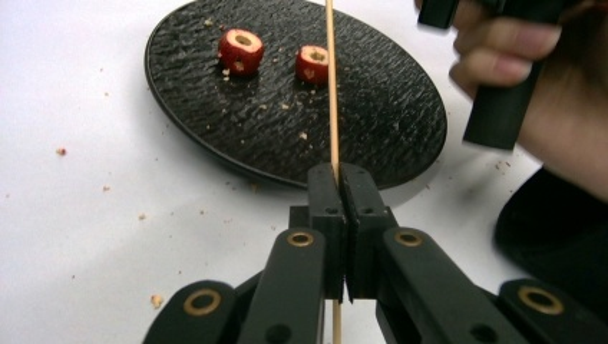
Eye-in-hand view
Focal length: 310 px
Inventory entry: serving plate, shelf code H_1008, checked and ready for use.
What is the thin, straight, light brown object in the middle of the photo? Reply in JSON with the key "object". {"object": "wooden skewer"}
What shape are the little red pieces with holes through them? They are short, rounded cylinders, a bit like beads.
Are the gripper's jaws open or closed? Closed
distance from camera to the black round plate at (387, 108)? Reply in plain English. The estimated depth of the black round plate at (387, 108) from the camera is 231 millimetres.
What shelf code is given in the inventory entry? H_1008
